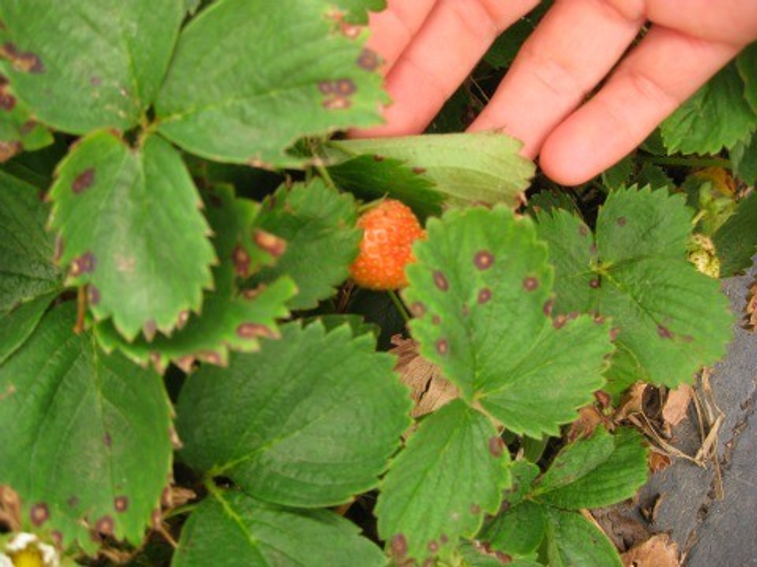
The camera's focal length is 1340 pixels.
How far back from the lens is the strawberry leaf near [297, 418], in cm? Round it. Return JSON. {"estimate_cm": 33}
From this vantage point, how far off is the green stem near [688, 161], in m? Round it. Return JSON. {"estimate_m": 0.45}
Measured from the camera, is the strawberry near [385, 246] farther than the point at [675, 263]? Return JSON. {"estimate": false}
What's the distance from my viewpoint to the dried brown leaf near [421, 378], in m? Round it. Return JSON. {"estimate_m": 0.39}
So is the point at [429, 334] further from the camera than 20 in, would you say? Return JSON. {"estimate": false}
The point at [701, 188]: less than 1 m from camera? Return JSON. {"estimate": true}
